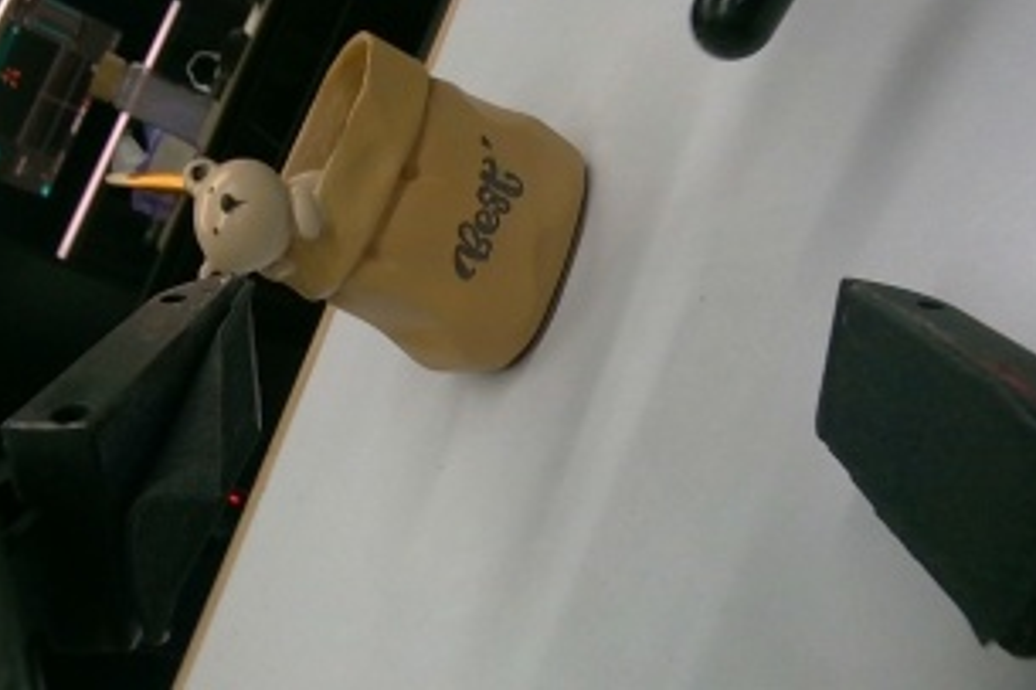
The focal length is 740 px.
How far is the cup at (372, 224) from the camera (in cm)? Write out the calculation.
Actual size ~ 7.0 cm
Endpoints: (338, 308), (434, 76)
Size in pixels = sqrt((434 - 338)**2 + (308 - 76)**2) = 251 px
Distance from the camera = focal length * actual size / size in pixels = 740 * 7.0 / 251 = 20.6 cm
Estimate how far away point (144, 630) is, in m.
0.072
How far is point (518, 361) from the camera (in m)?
0.225
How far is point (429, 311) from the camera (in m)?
0.205
